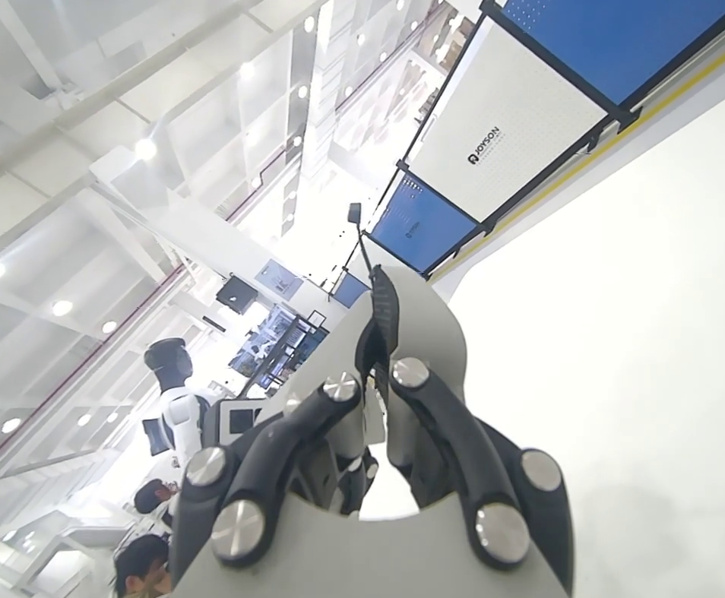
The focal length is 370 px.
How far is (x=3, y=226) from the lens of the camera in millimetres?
3696

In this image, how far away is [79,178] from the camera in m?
4.067

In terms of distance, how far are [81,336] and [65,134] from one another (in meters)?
3.644

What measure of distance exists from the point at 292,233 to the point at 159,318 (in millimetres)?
3129

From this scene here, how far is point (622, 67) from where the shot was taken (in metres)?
1.665

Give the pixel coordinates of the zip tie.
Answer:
(365, 248)

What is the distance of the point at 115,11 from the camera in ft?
14.290

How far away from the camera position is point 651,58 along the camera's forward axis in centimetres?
157.8

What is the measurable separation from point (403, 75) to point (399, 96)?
1.354 ft

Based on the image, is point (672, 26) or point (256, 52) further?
point (256, 52)

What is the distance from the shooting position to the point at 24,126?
3.996 meters

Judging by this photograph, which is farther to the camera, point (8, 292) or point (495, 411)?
point (8, 292)

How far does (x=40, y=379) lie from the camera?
5.898 meters

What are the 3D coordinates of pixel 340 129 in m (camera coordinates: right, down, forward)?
(-0.390, -3.582, 7.206)

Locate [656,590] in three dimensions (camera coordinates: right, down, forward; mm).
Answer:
(134, 132, 146)

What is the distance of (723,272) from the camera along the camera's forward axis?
20.8cm

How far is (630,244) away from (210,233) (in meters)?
5.164

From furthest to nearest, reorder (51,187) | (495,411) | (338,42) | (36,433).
1. (338,42)
2. (36,433)
3. (51,187)
4. (495,411)
